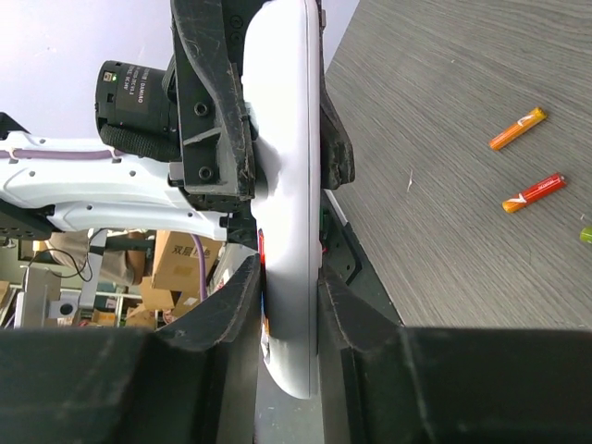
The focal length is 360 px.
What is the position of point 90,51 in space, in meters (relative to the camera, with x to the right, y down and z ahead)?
(-0.325, -0.267, 0.562)

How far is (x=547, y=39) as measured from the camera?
275 mm

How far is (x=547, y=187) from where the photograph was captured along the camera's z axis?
9.78 inches

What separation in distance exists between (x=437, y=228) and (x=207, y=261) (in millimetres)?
738

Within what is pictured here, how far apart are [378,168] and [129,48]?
442mm

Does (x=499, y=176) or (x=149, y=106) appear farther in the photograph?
(x=499, y=176)

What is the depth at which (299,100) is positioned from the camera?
10.3cm

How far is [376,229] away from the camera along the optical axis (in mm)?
417

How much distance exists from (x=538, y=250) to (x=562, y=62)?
5.46 inches

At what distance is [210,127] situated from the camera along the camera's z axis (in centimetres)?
17.0

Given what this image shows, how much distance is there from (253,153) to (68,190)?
0.296 meters

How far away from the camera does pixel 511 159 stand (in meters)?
0.284

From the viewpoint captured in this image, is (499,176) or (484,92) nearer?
(499,176)

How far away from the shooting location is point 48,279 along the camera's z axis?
0.711 metres

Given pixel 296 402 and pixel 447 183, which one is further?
pixel 296 402

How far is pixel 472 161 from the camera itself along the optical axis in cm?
31.7

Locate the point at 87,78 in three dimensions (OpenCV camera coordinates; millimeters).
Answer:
(-344, -235, 587)
